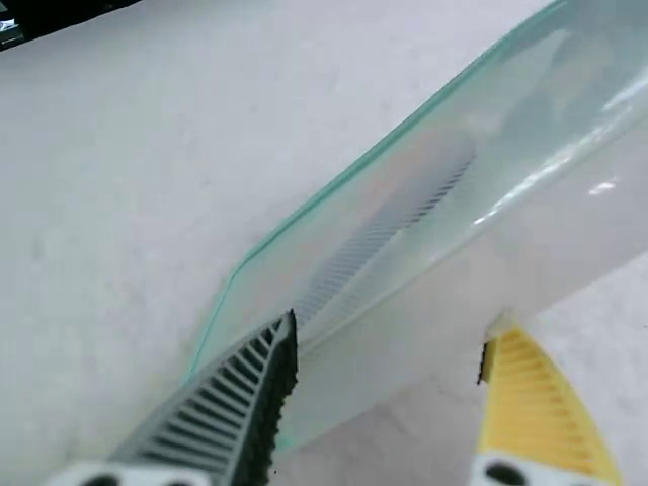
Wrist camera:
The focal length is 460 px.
Estimate depth: pixel <88, 302>. A rough figure will do.
Answer:
The estimated depth of pixel <88, 302> from the camera is 25 cm.
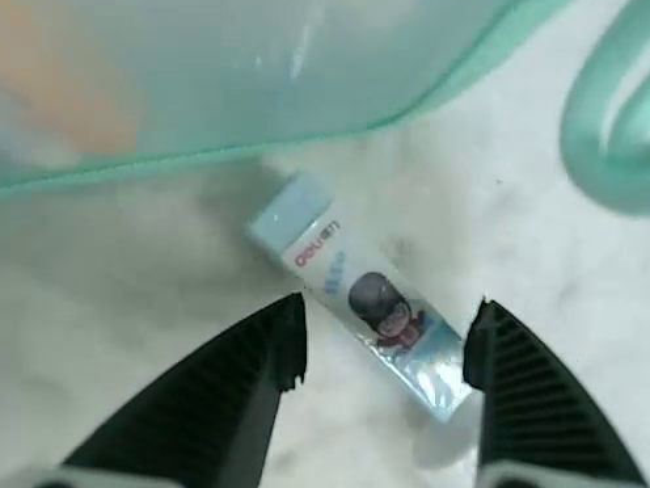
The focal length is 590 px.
Estimate depth: pixel <70, 201>. A rough figure will do.
Answer:
The estimated depth of pixel <70, 201> from the camera is 14 cm.
